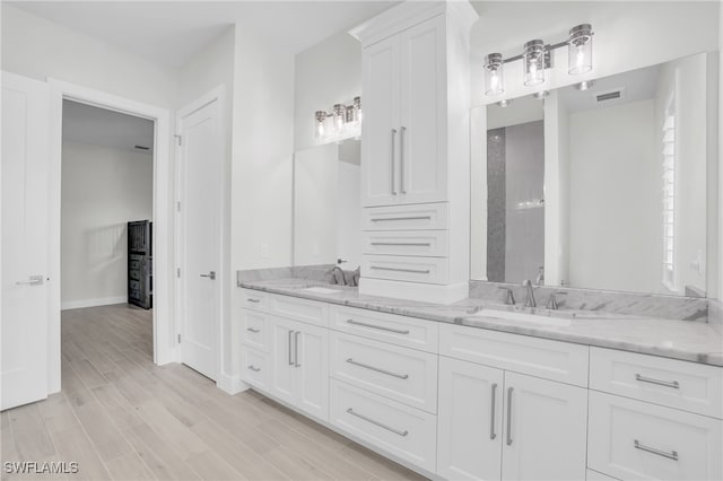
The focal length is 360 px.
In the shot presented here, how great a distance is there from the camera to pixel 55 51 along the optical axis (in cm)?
275

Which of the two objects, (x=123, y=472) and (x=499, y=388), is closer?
(x=499, y=388)

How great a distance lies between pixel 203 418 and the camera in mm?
2387

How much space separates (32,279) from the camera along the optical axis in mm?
2508

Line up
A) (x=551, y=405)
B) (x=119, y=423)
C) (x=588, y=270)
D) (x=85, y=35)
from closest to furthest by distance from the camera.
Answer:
(x=551, y=405) → (x=588, y=270) → (x=119, y=423) → (x=85, y=35)

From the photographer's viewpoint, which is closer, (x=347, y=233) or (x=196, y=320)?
(x=347, y=233)

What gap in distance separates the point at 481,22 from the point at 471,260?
1.43m

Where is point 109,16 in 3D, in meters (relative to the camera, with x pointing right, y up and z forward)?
(-1.89, 1.68, 2.67)

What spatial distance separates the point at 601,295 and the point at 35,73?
3998 millimetres

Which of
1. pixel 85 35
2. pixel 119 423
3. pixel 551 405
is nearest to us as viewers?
pixel 551 405

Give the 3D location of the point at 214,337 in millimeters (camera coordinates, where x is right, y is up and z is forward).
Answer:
(-1227, -804, 2969)

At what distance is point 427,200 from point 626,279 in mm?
1035

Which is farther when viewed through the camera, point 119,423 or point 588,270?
point 119,423

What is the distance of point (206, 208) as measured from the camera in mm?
3055

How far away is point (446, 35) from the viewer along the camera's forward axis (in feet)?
6.34

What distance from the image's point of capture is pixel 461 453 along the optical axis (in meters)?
1.60

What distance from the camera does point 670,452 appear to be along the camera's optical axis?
45.9 inches

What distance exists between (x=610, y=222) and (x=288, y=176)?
241 centimetres

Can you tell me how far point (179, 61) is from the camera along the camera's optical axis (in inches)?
131

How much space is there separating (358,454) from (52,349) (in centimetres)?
246

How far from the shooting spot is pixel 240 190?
2.80m

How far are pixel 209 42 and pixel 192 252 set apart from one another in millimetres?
1822

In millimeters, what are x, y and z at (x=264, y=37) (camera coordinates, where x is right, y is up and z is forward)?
(-800, 1679, 2953)
